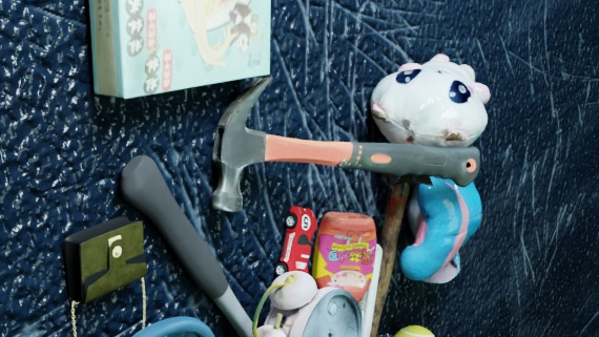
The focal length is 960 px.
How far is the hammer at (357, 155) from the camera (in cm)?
101.6
